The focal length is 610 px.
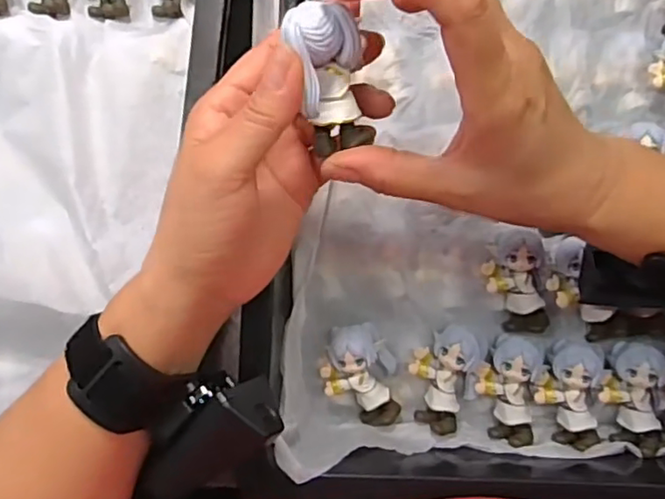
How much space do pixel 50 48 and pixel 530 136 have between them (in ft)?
0.940

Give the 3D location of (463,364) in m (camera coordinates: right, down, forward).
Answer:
(0.076, 0.067, 0.355)

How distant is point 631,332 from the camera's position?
36.4cm

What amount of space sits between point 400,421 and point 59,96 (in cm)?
28.6

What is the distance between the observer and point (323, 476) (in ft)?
1.033

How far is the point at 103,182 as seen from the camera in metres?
0.358

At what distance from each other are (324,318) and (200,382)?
0.116 metres

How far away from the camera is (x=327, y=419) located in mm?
374

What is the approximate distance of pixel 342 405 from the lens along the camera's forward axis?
381mm

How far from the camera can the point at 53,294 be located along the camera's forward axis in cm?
34.5

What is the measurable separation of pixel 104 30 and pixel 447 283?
267 mm

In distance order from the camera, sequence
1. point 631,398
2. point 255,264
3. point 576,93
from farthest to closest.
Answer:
point 576,93 > point 631,398 > point 255,264

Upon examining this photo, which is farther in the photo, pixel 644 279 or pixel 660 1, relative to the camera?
pixel 660 1

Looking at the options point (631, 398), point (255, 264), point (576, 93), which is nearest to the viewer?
point (255, 264)

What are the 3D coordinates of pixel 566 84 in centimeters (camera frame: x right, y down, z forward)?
(15.1, -10.7, 39.3)

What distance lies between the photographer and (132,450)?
28.5 centimetres

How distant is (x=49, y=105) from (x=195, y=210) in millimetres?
187

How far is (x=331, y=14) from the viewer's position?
0.238 m

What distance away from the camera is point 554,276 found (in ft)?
1.218

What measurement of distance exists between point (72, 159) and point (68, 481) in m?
0.180

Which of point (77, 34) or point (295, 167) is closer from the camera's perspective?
point (295, 167)

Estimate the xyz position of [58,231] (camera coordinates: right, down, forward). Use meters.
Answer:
(-0.162, -0.011, 0.358)
